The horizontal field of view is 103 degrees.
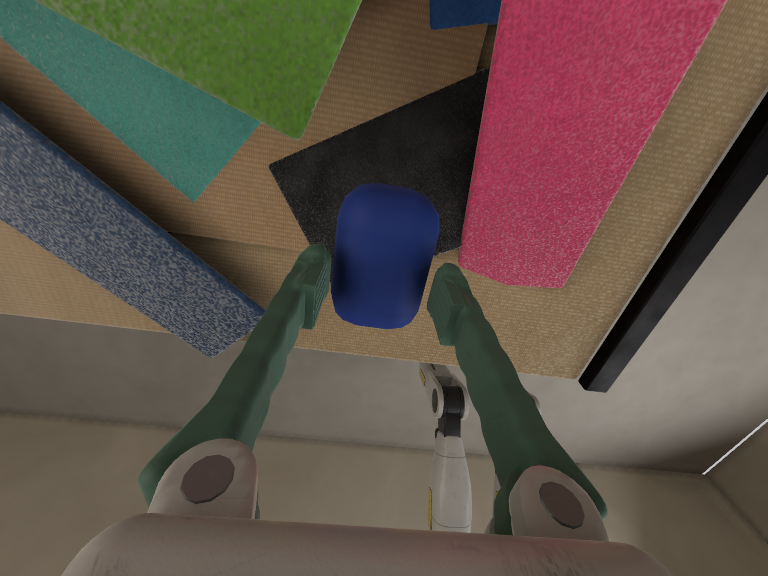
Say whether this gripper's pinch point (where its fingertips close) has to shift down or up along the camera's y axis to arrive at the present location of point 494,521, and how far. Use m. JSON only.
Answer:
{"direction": "down", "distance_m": 0.066}

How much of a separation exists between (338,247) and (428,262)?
0.171ft

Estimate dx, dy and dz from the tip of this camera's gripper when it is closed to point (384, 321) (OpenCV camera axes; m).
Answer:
(0.002, 0.025, 0.010)

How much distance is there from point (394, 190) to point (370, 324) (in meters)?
0.081

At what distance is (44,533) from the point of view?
1.223 m

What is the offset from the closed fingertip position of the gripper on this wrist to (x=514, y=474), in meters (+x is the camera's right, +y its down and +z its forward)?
(0.036, 0.054, -0.096)

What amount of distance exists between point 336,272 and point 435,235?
0.061 metres

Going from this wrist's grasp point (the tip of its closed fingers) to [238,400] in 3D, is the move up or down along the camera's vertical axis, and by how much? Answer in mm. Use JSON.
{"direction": "down", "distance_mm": 34}

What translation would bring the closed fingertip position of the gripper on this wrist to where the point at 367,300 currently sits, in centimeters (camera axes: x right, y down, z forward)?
(-0.8, 1.1, 0.1)

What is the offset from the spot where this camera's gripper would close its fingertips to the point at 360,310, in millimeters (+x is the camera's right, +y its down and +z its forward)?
(-12, 18, 5)

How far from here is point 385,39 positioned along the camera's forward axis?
27.7 centimetres

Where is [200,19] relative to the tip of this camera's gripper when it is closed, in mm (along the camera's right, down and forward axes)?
(-113, -164, 13)

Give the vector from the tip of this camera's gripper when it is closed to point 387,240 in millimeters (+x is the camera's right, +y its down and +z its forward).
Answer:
(4, -21, -17)

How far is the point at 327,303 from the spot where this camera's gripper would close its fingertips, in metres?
0.261

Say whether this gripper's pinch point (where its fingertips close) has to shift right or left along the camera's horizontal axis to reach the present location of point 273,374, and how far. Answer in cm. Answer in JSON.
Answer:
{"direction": "left", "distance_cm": 3.6}

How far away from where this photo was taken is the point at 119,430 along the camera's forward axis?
1617 millimetres

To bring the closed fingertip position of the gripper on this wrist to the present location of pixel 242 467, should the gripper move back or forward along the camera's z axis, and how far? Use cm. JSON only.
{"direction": "back", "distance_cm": 11.3}

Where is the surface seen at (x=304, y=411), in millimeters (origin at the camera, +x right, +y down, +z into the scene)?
(-427, 663, 1632)

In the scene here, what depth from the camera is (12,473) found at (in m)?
1.378

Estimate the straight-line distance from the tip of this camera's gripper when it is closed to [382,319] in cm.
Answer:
2.5
